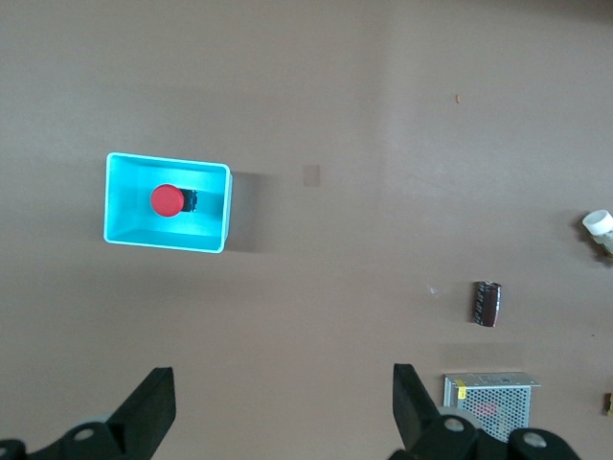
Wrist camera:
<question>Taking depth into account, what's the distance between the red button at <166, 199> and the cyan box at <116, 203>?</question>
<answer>Looks like 3 in.</answer>
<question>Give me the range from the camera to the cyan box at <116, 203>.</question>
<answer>Depth: 18 in.</answer>
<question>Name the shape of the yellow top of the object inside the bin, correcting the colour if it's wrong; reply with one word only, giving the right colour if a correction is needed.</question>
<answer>Red</answer>
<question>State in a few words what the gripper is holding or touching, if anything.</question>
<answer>Nothing clearly held</answer>
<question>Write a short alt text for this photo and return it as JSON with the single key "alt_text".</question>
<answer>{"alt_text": "Top-down view past black gripper fingers of a plain surface with a bright container, a perforated metal case and a few small objects."}</answer>
